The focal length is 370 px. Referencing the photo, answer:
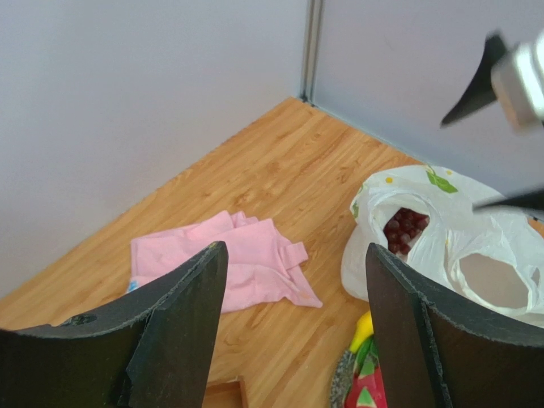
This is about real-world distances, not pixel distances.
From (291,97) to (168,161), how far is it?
413mm

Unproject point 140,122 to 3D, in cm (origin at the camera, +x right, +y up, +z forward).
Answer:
(-22.7, 14.2, 65.8)

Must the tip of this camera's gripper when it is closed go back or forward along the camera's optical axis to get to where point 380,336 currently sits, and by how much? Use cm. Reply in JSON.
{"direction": "back", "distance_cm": 3.0}

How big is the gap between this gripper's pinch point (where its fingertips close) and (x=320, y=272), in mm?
524

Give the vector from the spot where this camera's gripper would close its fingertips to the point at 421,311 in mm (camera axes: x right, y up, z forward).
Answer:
(24, -4, -68)

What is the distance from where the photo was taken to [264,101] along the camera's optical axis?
3.010 feet

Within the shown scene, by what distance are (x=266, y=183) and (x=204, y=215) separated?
15.2cm

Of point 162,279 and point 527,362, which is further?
point 162,279

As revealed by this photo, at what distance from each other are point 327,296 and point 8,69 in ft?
1.80

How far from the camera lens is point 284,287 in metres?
0.62

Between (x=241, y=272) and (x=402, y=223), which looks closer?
(x=241, y=272)

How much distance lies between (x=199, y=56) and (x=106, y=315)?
678 mm

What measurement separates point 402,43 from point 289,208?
434mm

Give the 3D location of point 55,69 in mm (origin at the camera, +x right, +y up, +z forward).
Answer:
(-285, 177, 505)

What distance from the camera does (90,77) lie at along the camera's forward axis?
1.798 ft

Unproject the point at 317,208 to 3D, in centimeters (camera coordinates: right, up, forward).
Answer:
(9.4, -0.9, 75.4)

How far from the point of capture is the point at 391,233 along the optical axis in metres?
0.66

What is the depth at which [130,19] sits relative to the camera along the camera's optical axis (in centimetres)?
54.7

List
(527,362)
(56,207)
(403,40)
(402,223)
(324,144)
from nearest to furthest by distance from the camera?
(527,362), (56,207), (402,223), (403,40), (324,144)

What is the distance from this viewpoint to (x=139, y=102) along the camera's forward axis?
2.081 feet

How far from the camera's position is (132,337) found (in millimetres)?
67

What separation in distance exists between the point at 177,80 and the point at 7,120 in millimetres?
272

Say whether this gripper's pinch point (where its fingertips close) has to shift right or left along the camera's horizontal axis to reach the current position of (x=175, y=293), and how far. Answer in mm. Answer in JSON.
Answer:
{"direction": "left", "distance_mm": 34}

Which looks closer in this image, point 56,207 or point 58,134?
point 58,134

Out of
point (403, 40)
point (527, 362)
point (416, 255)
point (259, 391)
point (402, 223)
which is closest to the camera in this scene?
point (527, 362)

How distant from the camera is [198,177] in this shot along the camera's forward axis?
0.80m

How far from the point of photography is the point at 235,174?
2.667 ft
